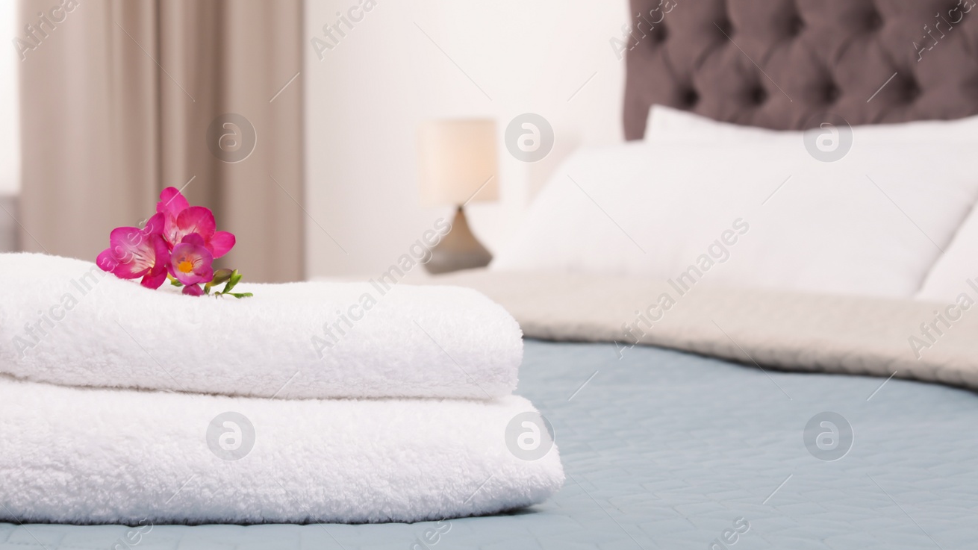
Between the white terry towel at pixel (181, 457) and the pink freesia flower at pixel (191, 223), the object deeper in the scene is the pink freesia flower.
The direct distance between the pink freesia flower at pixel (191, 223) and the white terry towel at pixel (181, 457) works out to eighteen centimetres.
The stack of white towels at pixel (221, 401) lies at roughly eighty-three centimetres from the camera.
